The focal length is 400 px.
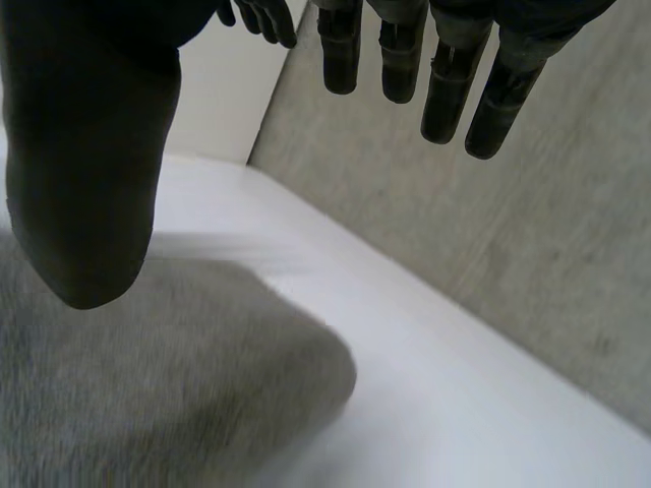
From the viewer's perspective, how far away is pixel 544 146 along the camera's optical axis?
0.588m

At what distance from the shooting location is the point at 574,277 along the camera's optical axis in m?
0.567

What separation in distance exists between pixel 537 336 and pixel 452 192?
0.259m

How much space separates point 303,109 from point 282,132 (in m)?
0.075

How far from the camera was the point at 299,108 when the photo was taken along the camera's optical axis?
87.5 cm

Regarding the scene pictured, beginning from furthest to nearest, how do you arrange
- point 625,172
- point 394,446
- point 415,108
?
point 415,108, point 625,172, point 394,446

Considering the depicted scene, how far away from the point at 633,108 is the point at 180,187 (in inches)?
25.79

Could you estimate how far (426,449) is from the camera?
0.351 metres

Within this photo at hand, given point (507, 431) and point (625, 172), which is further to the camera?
point (625, 172)

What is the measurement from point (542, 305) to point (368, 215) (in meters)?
0.332

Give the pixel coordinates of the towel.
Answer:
(154, 377)

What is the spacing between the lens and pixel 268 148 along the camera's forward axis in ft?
3.063

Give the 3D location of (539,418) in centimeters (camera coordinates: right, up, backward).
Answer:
(25.1, -20.5, -45.8)

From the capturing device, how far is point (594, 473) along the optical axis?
0.407 meters

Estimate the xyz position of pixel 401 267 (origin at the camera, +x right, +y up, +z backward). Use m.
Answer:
(0.143, -0.049, -0.724)

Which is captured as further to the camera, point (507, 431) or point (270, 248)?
point (270, 248)

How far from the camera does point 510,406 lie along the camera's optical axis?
17.96 inches

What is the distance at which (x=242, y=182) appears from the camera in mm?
810
